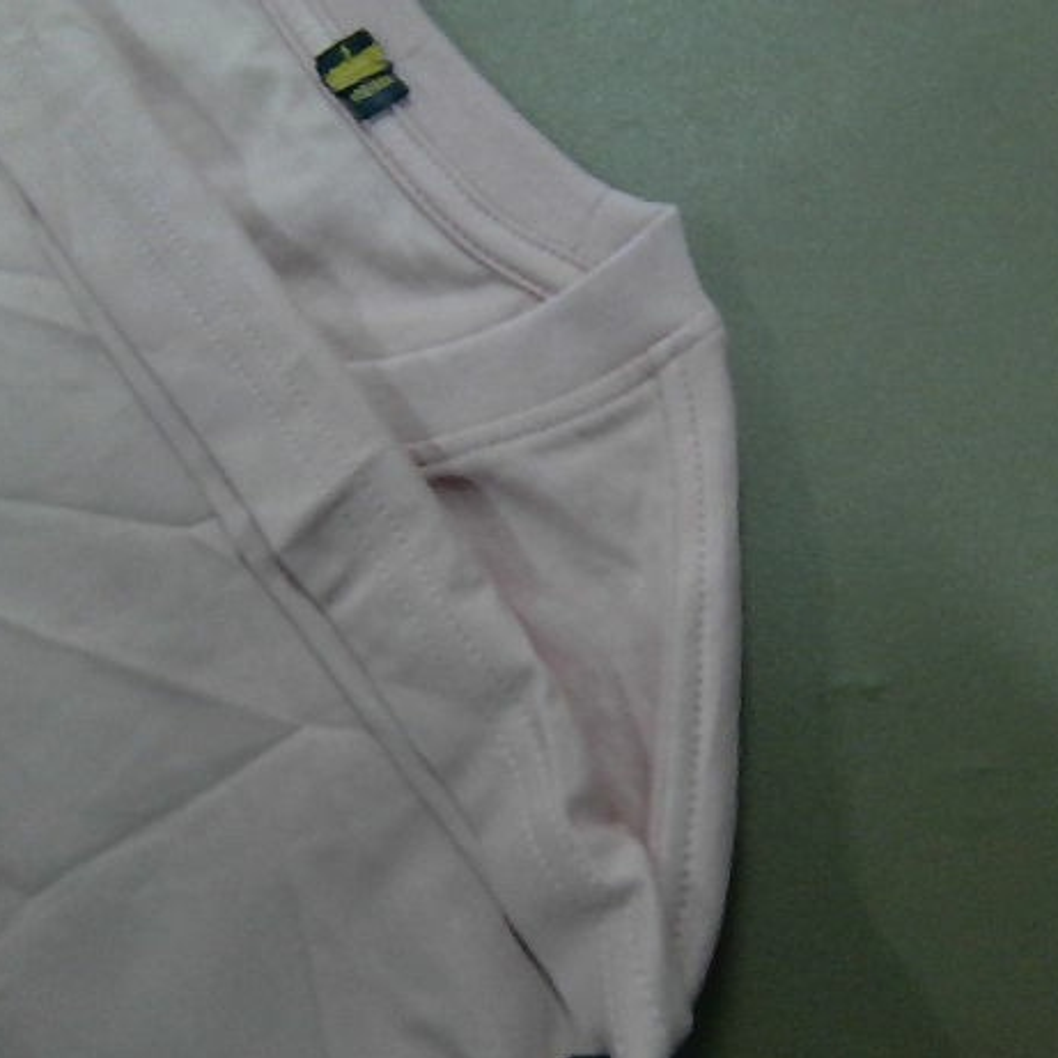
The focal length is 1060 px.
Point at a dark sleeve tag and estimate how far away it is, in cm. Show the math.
Location: (356, 69)
Edges: (336, 92), (386, 60)
Size in the image = sqrt((386 - 336)**2 + (92 - 60)**2) = 59 px
Physical size ~ 1.1 cm
Depth = focal length * physical size / size in the image = 1060 * 1.1 / 59 = 19.8 cm
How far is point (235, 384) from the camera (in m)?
0.191
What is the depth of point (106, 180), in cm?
20.1
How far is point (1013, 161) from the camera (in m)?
0.177
